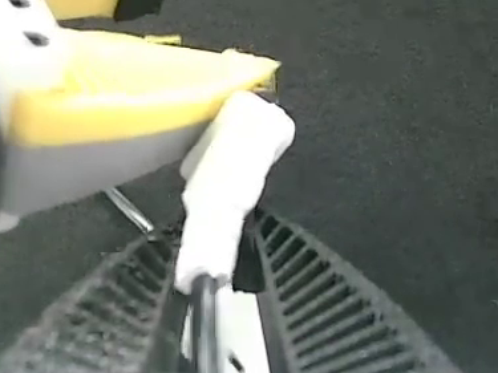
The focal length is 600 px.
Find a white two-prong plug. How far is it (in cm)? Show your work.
Pixel: (235, 159)
Opposite edges: (176, 287), (261, 98)
Apparent span = √((261 − 176)² + (287 − 98)²) = 207 px
Actual span ≈ 3.7 cm
Depth = focal length × actual span ÷ apparent span = 600 × 3.7 ÷ 207 = 10.7 cm
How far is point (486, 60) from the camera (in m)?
0.24
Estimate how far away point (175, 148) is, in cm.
10.9
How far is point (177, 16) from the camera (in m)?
0.25
